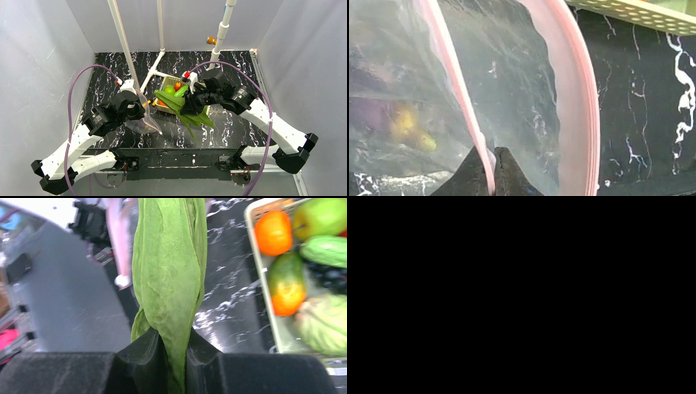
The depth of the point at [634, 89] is 45.4 centimetres.
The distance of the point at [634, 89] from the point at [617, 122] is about 4.1 centimetres.
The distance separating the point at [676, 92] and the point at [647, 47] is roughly 6.2 centimetres.
